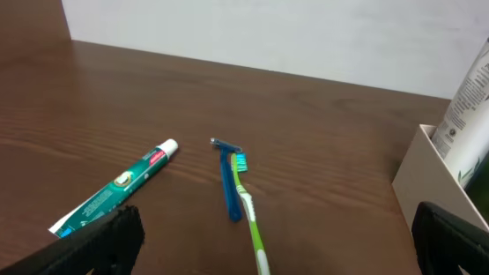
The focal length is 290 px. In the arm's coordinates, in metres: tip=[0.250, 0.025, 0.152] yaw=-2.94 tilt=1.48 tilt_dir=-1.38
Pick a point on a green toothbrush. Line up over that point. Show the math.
Green toothbrush: at (238, 157)
Spot straight below the gripper: below the image
Gap right in the image: about -0.020 m
Gap up in the image: about 0.215 m
Image right, in the arm's axes = (cos(yaw), sin(yaw)) = (cos(-2.94), sin(-2.94)) = (-0.980, -0.200)
Image up, in the arm's axes = (-sin(yaw), cos(yaw)) = (0.200, -0.980)
Move = gap right * image right + gap up * image up = -0.020 * (-0.980, -0.200) + 0.215 * (0.200, -0.980) = (0.063, -0.207) m
New position = tip + move = (0.250, 0.025) + (0.063, -0.207) = (0.313, -0.182) m
Distance to move = sqrt(0.063^2 + (-0.207)^2) = 0.216 m
Lined up to begin with (within 0.02 m)? 0.216 >= 0.02, so no
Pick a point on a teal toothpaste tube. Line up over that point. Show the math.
Teal toothpaste tube: at (107, 199)
Spot straight below the gripper: below the image
Gap right in the image: about -0.142 m
Gap up in the image: about 0.131 m
Image right, in the arm's axes = (cos(yaw), sin(yaw)) = (cos(-2.94), sin(-2.94)) = (-0.980, -0.200)
Image up, in the arm's axes = (-sin(yaw), cos(yaw)) = (0.200, -0.980)
Move = gap right * image right + gap up * image up = -0.142 * (-0.980, -0.200) + 0.131 * (0.200, -0.980) = (0.165, -0.100) m
New position = tip + move = (0.250, 0.025) + (0.165, -0.100) = (0.415, -0.075) m
Distance to move = sqrt(0.165^2 + (-0.100)^2) = 0.193 m
Lined up to begin with (within 0.02 m)? 0.193 >= 0.02, so no
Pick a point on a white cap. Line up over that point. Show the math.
White cap: at (169, 146)
Spot straight below the gripper: below the image
Gap right in the image: about -0.104 m
Gap up in the image: about 0.212 m
Image right, in the arm's axes = (cos(yaw), sin(yaw)) = (cos(-2.94), sin(-2.94)) = (-0.980, -0.200)
Image up, in the arm's axes = (-sin(yaw), cos(yaw)) = (0.200, -0.980)
Move = gap right * image right + gap up * image up = -0.104 * (-0.980, -0.200) + 0.212 * (0.200, -0.980) = (0.144, -0.187) m
New position = tip + move = (0.250, 0.025) + (0.144, -0.187) = (0.394, -0.162) m
Distance to move = sqrt(0.144^2 + (-0.187)^2) = 0.236 m
Lined up to begin with (within 0.02 m)? 0.236 >= 0.02, so no
